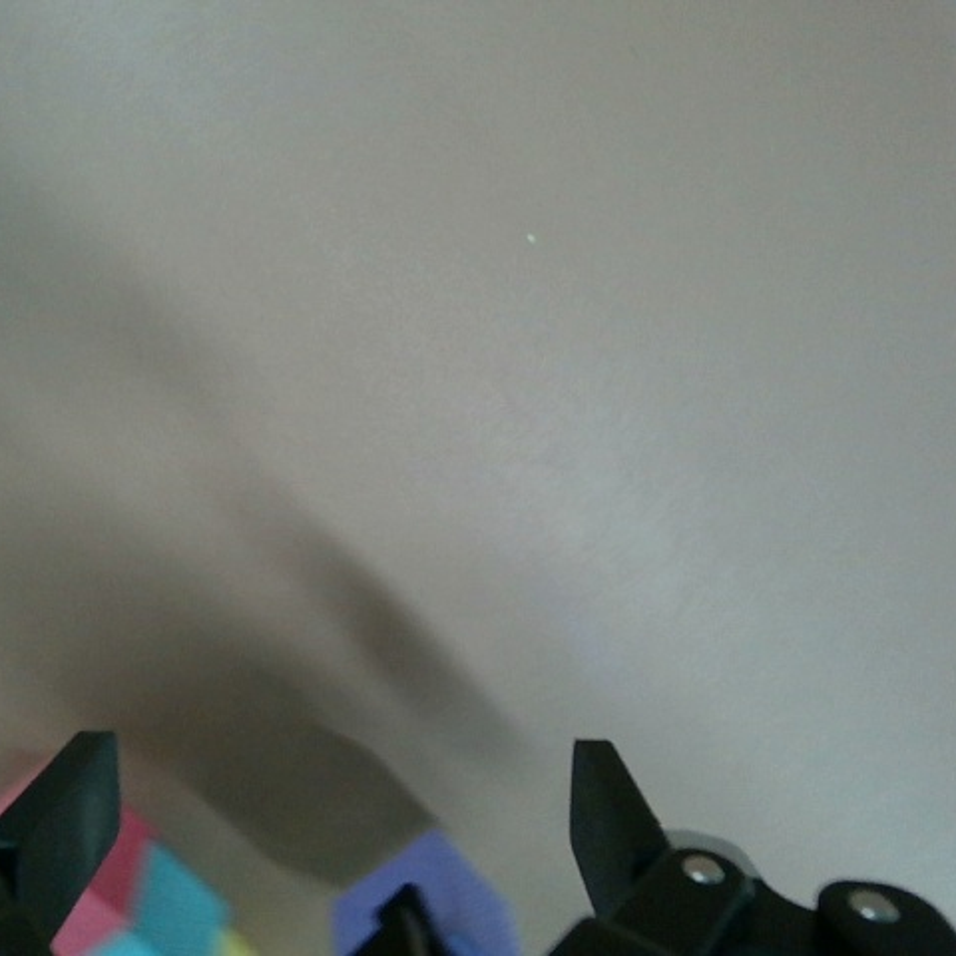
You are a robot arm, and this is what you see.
Prompt: tcp to the teal-blue block at (182, 917) along the approach axis, how far
In metres, please. Round it.
Response: 0.19

Prompt: I'm aiming for the teal-blue block at (182, 917): left or right from here?
Response: left

Prompt: which way in the cam pic up or down so the jaws face the teal-blue block at (182, 917)
Response: down

